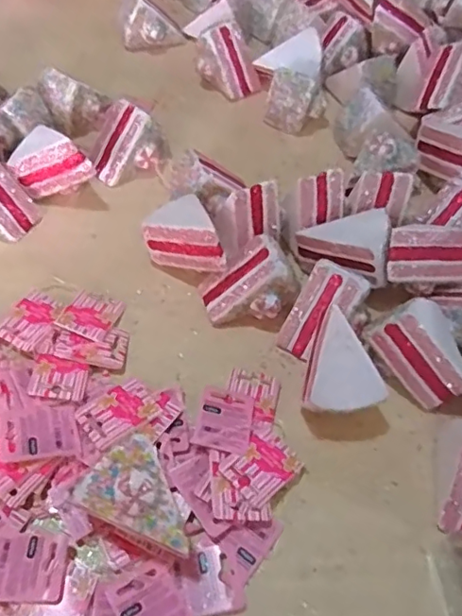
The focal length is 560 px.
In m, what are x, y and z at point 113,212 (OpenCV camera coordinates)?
(-0.134, -0.109, 0.638)

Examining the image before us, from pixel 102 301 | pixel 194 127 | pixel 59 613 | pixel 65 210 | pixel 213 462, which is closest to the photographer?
pixel 59 613

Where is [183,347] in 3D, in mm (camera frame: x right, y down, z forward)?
(-46, 38, 532)

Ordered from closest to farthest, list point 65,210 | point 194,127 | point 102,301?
point 102,301 → point 65,210 → point 194,127

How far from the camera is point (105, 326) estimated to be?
0.525m

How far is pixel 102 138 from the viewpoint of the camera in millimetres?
657

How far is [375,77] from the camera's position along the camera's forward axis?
2.418 feet

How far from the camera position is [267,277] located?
519 mm

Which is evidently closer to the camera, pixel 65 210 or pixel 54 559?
pixel 54 559

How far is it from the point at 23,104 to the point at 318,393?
18.79 inches

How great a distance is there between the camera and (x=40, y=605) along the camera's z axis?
0.387m

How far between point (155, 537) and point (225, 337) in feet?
0.706

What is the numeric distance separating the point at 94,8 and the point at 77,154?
1.524ft

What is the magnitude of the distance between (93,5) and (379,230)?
0.662m

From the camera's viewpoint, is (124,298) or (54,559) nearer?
(54,559)

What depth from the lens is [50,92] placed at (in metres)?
0.671

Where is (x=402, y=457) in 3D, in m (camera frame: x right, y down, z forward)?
(0.148, 0.130, 0.484)

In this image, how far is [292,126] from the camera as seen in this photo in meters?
0.729

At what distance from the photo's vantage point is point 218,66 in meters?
0.756

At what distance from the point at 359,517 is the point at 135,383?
0.718ft

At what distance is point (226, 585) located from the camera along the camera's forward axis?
0.412 metres

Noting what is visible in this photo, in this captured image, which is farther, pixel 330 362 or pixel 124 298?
pixel 124 298

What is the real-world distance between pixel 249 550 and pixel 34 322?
0.282 metres
